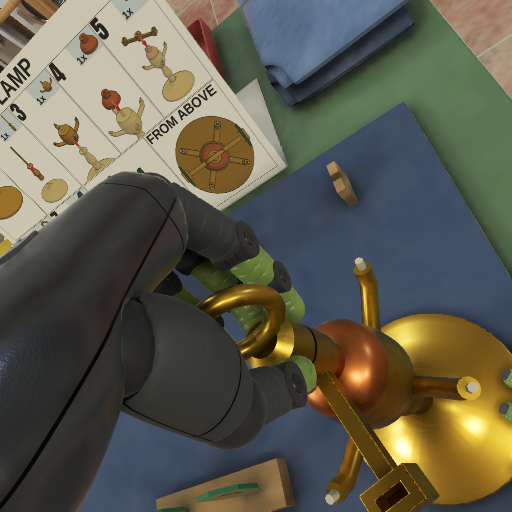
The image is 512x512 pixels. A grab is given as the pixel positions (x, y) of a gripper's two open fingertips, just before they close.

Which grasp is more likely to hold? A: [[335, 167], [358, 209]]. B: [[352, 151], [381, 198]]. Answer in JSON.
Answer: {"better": "A", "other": "misses"}

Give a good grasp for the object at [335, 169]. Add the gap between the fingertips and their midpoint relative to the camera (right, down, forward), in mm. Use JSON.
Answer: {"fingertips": [[333, 195], [359, 179]], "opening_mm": 33, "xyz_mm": [99, -75, 490]}

